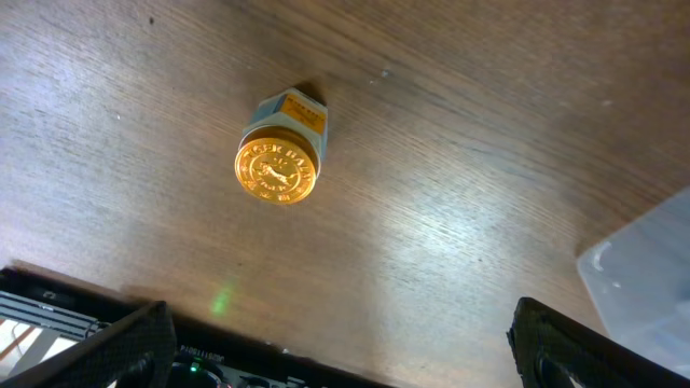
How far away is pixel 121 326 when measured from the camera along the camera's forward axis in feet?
0.255

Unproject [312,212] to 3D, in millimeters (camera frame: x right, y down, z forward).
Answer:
(-24, 13, 250)

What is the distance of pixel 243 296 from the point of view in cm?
32.6

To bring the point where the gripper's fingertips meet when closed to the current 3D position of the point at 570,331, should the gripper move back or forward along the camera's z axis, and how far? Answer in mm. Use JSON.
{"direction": "back", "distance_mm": 22}

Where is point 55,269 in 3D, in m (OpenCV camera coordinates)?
(-0.273, 0.070, 0.325)

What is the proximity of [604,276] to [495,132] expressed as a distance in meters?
0.162

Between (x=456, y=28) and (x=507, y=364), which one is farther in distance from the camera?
(x=507, y=364)

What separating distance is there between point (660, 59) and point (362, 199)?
0.561ft

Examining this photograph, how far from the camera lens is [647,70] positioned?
0.170m

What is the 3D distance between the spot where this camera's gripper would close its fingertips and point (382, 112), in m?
0.131

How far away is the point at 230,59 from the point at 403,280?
0.208 meters

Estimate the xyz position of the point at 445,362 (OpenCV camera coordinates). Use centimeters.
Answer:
(10.7, 17.9, 37.2)

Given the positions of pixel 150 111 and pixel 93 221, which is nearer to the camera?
pixel 150 111

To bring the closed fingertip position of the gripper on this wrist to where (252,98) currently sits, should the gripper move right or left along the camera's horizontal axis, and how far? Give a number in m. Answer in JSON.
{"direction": "left", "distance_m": 0.052}

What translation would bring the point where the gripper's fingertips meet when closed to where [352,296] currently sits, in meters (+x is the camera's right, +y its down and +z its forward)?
(0.006, 0.057, 0.216)

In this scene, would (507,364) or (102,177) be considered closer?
(102,177)

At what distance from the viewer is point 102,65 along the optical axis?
19.2 centimetres

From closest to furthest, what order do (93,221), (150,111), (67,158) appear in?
(150,111), (67,158), (93,221)

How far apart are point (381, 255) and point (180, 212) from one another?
0.155 metres

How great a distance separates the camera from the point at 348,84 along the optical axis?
0.188 m

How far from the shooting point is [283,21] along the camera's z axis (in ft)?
0.557

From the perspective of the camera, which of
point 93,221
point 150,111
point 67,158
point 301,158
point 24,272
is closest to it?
point 301,158

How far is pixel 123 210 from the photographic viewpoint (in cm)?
26.5

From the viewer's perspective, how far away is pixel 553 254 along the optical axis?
0.256 m

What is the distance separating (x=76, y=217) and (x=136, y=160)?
0.094 m

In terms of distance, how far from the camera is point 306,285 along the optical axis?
30.6 cm

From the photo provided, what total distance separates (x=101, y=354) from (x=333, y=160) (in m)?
0.166
